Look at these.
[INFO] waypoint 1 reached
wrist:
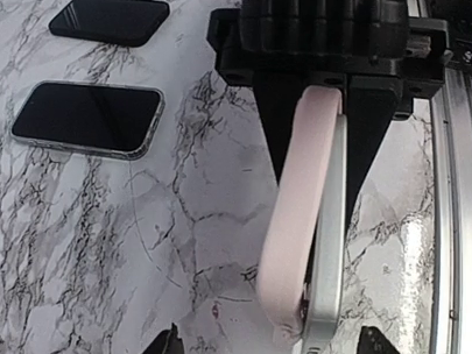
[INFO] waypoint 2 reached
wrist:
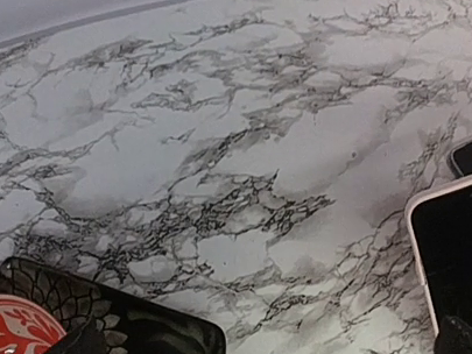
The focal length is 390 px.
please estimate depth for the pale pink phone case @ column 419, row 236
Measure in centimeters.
Looks like 22.9cm.
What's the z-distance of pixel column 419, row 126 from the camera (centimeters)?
Close to 38.8cm.
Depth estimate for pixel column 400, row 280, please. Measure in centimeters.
About 30.6cm from the camera.
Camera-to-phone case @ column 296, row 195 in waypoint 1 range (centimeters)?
Maybe 11.2cm.
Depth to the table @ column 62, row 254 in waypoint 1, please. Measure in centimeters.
Looks like 28.4cm.
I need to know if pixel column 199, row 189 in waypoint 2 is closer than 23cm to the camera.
No.
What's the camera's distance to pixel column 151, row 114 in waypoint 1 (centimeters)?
33.8cm.
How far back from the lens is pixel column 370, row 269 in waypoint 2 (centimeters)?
Close to 31.1cm.
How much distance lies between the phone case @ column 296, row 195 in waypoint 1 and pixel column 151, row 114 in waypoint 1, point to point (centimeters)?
~25.2cm
